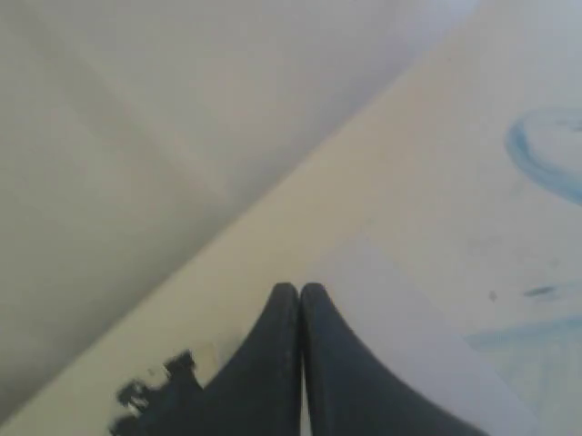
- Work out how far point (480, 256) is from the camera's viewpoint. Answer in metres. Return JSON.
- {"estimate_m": 0.373}
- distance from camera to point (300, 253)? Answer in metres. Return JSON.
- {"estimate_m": 0.573}
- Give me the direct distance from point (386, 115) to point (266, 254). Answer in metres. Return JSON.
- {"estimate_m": 0.260}
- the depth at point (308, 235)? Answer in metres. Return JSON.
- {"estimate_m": 0.585}
